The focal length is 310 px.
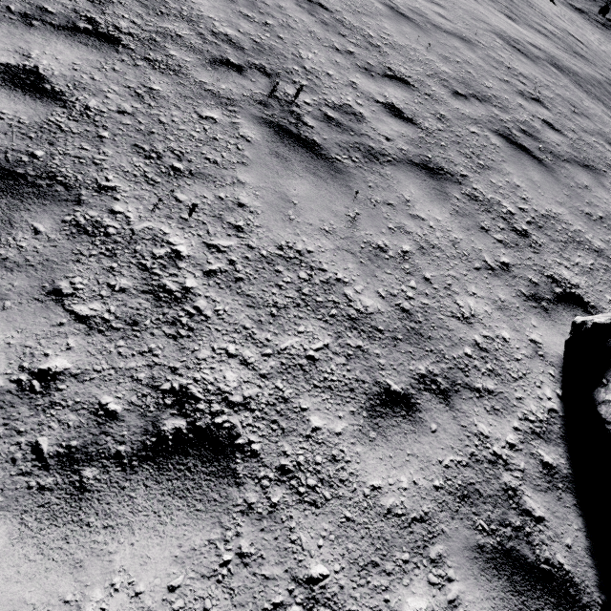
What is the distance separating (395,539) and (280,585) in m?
0.69

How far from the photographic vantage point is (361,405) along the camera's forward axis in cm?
211

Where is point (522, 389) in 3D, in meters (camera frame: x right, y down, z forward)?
(1.85, 0.72, 2.61)

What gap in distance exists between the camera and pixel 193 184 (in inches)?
102

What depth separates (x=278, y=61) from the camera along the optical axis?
4004mm

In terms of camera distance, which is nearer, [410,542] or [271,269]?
[410,542]

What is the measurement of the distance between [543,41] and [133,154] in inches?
587

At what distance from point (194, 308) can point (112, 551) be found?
130 centimetres

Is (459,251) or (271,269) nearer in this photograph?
(271,269)

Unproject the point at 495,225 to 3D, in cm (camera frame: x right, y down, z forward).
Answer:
(233, -98, 374)

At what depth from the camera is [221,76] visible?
346cm

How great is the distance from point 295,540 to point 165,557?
24.9 inches

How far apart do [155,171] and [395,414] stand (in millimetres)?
2694

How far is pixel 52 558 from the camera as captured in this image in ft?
4.32

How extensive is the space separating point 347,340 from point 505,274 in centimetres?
221

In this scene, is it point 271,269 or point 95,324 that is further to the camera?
point 271,269

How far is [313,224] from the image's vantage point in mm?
2812

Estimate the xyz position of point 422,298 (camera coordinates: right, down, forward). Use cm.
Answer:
(107, -7, 279)

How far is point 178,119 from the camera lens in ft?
9.57

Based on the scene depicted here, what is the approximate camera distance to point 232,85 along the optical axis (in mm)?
3449

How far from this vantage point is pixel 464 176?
4082mm

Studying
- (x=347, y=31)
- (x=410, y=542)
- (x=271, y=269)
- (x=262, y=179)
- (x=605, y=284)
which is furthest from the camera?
(x=347, y=31)

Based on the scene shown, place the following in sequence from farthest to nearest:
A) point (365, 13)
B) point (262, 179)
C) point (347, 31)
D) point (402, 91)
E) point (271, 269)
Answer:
point (365, 13), point (347, 31), point (402, 91), point (262, 179), point (271, 269)
